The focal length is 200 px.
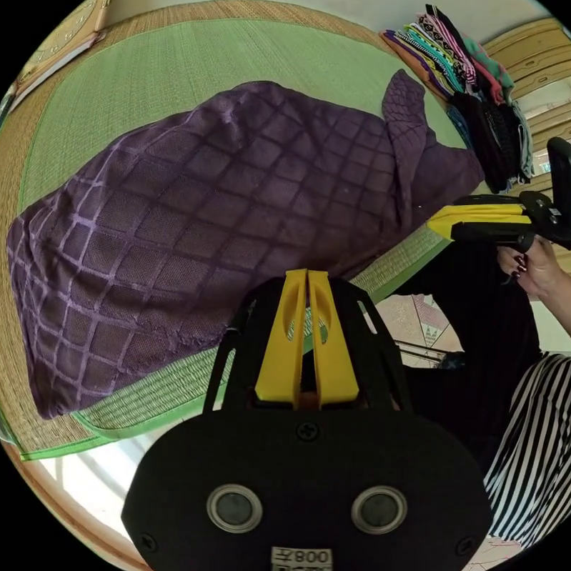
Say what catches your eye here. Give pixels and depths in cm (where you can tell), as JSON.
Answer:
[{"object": "purple pants", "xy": [198, 216], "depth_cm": 18.9}, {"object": "green mat", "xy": [176, 59]}]

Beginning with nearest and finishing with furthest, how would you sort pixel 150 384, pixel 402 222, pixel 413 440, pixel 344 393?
pixel 413 440 → pixel 344 393 → pixel 150 384 → pixel 402 222

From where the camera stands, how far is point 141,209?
0.552ft

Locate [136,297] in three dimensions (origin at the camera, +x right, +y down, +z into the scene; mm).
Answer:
(-146, 12, 167)

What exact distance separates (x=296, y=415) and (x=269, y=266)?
169 mm

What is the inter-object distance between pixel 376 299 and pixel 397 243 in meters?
0.100

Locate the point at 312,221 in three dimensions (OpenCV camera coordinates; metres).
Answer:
(0.031, -0.075, 0.229)

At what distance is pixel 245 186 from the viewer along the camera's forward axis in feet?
0.693

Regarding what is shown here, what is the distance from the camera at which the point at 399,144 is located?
11.45 inches

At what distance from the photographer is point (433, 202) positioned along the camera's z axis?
306mm

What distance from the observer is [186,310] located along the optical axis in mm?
185

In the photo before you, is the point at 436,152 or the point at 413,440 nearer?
the point at 413,440

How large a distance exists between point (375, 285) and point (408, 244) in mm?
106

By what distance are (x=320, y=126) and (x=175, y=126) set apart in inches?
8.01

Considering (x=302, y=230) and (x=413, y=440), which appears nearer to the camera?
(x=413, y=440)

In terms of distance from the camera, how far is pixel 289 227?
0.724 ft

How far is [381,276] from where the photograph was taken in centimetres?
26.3

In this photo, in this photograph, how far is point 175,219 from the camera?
18.0 centimetres
